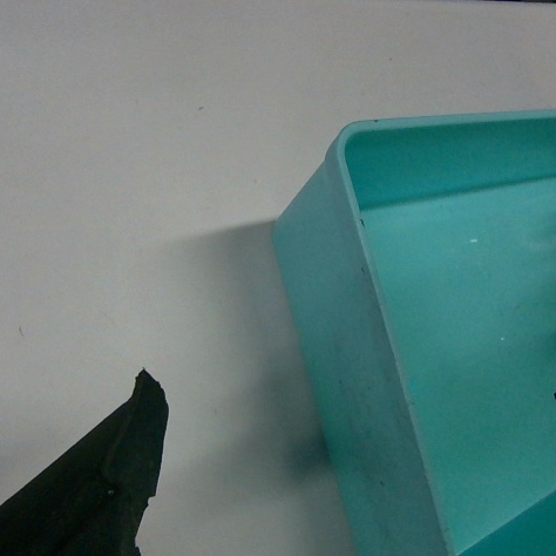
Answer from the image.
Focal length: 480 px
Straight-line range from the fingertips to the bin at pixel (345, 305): 0.094 meters.
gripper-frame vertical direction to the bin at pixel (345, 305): Down.
